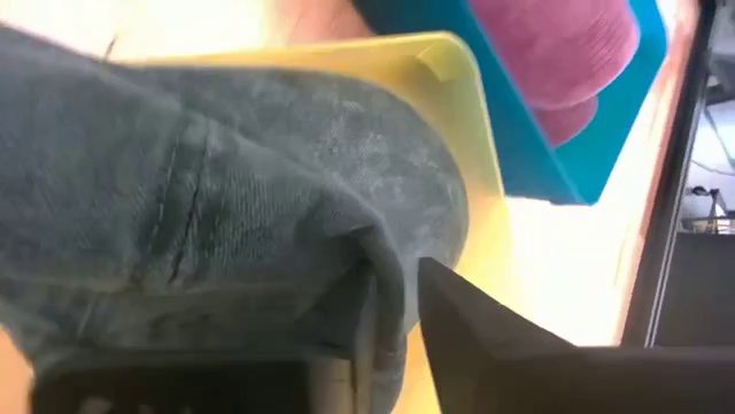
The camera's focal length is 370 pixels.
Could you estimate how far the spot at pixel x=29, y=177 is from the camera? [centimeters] 8.6 centimeters.
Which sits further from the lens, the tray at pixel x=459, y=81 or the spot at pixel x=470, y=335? The tray at pixel x=459, y=81.
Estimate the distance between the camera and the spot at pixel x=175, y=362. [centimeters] 3.3 centimeters.
